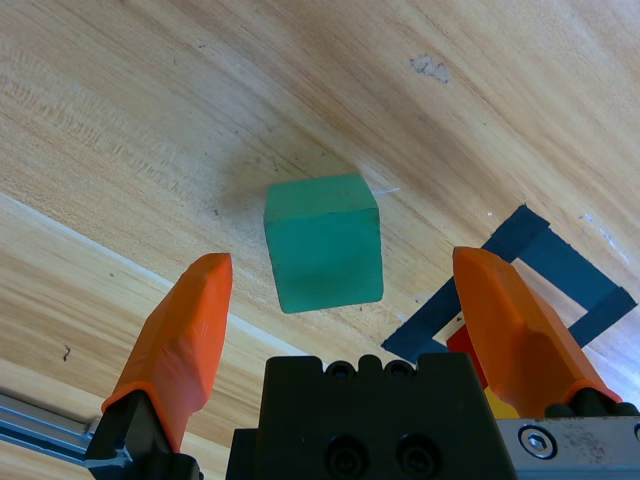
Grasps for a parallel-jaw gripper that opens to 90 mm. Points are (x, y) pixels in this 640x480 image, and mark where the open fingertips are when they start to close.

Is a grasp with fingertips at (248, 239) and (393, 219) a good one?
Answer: Yes

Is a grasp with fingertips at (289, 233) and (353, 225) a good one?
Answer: No

